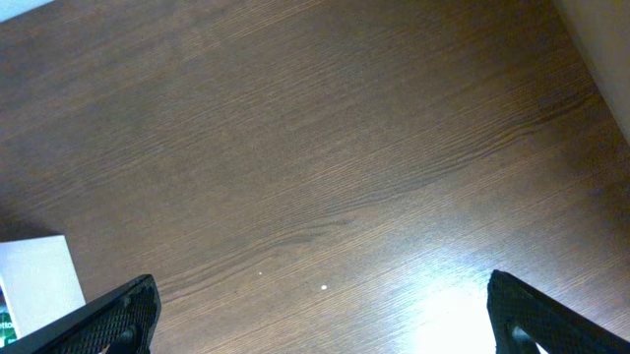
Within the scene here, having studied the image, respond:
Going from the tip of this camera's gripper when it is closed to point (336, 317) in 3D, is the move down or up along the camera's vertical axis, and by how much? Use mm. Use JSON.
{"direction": "down", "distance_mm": 137}

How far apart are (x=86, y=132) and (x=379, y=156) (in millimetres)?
374

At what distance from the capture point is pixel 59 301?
34.9 centimetres

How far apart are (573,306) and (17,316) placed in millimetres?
613

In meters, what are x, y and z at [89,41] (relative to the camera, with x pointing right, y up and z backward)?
(-0.291, 0.175, -0.413)

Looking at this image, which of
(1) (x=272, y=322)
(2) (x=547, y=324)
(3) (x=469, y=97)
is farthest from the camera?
(3) (x=469, y=97)

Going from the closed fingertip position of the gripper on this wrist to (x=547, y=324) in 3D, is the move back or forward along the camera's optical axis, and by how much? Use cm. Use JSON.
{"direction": "back", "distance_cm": 2.9}

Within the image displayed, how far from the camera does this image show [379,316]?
0.389 metres

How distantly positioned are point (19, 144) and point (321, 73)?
0.393 metres

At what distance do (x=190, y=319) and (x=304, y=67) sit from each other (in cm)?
34.5

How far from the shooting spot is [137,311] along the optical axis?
0.266 feet

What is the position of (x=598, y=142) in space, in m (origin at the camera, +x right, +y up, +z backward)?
(0.373, 0.044, -0.412)

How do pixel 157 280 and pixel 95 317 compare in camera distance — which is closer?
pixel 95 317

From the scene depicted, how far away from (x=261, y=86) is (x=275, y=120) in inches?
1.92

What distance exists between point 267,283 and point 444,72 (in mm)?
353

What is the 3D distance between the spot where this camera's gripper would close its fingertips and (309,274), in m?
0.309

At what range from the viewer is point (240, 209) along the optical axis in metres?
0.397

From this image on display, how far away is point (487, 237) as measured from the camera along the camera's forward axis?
39.9 centimetres

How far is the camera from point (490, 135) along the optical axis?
41.0 centimetres

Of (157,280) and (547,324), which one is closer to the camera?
(547,324)

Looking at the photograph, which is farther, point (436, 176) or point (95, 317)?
point (436, 176)

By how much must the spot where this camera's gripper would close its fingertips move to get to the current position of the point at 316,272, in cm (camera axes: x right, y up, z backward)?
(0.6, -8.4, -29.7)

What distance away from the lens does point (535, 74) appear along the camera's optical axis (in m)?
0.418

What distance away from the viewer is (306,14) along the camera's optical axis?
420 mm

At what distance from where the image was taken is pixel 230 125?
1.331 ft

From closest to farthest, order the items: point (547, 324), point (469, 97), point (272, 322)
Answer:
point (547, 324), point (272, 322), point (469, 97)

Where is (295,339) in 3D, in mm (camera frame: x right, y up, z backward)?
(-20, -198, -385)
